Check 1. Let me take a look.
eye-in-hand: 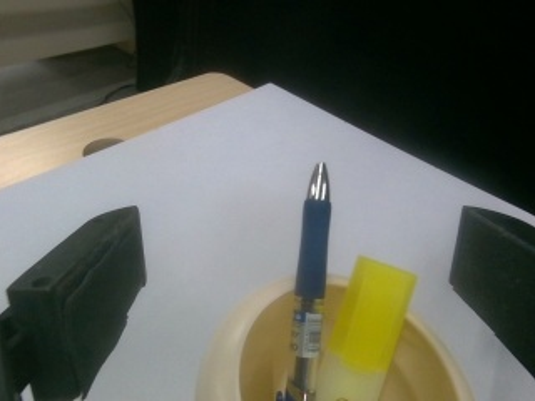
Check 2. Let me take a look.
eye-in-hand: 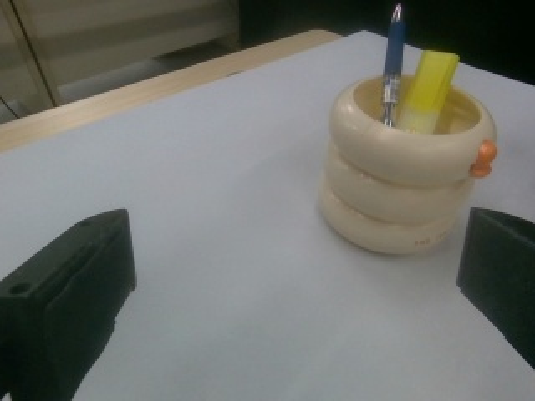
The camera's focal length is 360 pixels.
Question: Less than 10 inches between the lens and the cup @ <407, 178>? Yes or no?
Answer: Yes

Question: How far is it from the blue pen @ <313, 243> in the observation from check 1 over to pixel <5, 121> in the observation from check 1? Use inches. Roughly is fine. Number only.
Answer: 67

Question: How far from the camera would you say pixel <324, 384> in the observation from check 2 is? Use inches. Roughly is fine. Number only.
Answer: 8

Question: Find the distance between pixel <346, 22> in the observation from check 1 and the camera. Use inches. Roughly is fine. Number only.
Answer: 33

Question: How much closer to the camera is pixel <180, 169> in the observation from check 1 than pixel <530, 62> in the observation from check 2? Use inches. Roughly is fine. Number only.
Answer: 17

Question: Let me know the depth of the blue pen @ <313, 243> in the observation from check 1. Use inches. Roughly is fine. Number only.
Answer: 6

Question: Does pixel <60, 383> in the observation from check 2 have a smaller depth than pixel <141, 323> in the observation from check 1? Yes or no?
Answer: Yes

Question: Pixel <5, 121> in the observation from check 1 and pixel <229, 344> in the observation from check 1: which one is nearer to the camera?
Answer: pixel <229, 344> in the observation from check 1

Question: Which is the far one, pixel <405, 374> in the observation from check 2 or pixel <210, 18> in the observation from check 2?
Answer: pixel <210, 18> in the observation from check 2

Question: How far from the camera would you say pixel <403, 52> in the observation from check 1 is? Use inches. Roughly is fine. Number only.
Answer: 30

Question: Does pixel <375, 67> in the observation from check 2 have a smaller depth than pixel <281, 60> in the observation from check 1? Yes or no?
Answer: Yes

